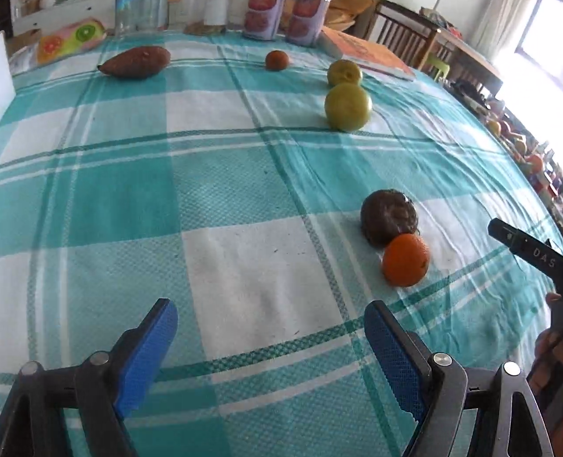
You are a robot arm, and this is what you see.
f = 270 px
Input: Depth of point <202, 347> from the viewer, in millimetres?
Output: 120 millimetres.
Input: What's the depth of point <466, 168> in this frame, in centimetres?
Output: 31.7 centimetres.
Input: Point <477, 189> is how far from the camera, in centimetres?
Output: 29.4 centimetres.
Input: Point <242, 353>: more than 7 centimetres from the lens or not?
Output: Yes.
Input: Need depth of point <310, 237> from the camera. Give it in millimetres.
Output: 174 millimetres.
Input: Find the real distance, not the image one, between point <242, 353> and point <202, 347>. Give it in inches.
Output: 0.8 inches.
